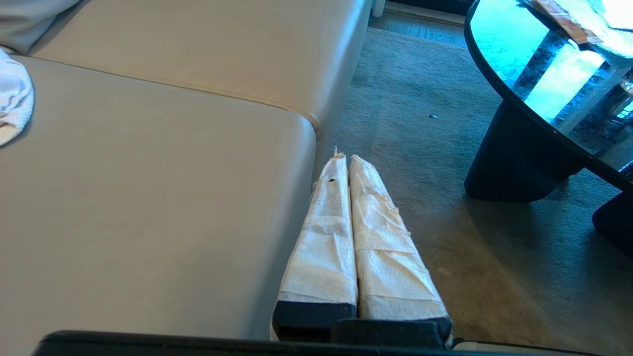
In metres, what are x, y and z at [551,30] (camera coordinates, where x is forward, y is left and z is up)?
(0.706, -0.527, 0.344)

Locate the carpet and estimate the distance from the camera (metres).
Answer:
(421, 123), 1.163 metres

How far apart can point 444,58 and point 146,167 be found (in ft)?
4.733

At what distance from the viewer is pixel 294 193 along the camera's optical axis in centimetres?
40.6

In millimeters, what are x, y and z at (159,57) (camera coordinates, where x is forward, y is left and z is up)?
(550, 268, 220)

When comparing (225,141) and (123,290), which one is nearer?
(123,290)

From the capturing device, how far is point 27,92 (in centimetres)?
44.3

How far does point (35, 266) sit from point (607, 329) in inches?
42.76

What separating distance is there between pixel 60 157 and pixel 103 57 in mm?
254

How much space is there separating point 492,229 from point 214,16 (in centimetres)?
88.3

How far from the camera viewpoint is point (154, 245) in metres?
0.322

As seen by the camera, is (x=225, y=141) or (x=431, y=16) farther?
(x=431, y=16)

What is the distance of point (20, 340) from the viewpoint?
262mm

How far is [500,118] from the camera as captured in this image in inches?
28.75

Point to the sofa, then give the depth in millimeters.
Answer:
(148, 148), 404 millimeters

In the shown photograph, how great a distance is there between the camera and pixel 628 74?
0.598 m

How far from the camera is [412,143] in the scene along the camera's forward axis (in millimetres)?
1096

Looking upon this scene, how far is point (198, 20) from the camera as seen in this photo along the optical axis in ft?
2.054

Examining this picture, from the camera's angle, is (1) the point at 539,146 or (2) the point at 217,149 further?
(1) the point at 539,146
